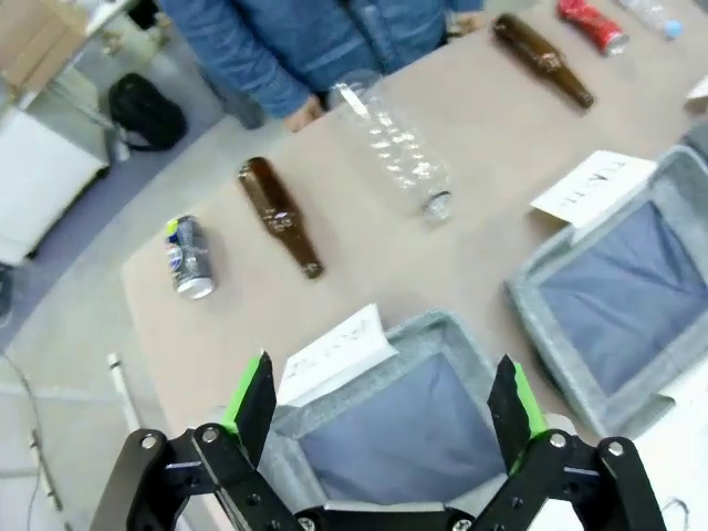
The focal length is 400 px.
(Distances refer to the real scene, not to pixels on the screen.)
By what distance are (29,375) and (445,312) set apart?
271.1cm

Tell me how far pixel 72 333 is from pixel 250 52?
6.702 feet

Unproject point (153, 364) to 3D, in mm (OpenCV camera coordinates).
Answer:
(-316, 146, 565)

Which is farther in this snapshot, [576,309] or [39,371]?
[39,371]

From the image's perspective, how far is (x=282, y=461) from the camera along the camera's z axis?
440 millimetres

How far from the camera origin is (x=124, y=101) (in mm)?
1582

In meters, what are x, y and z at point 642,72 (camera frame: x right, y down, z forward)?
(0.449, -0.310, 0.454)

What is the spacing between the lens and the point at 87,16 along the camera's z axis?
1.370 metres

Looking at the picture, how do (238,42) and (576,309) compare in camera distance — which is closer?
(576,309)

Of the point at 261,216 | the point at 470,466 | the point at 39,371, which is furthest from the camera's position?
the point at 39,371

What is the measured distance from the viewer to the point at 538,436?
0.305ft

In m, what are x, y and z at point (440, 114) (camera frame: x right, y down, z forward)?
(0.122, -0.221, 0.527)

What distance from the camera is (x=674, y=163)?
1.160ft

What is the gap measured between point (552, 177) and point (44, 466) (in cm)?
277.9

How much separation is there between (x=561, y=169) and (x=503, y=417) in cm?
44.4

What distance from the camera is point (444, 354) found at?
44.9cm

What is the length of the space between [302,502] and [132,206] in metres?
1.981

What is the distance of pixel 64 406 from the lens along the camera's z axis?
1.746 meters

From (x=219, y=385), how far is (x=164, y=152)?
1.848 metres

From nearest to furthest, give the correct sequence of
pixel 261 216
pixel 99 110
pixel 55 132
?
pixel 261 216 < pixel 55 132 < pixel 99 110

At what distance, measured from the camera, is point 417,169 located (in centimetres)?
51.6

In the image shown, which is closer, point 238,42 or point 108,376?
point 238,42

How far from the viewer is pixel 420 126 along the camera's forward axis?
1.743 ft
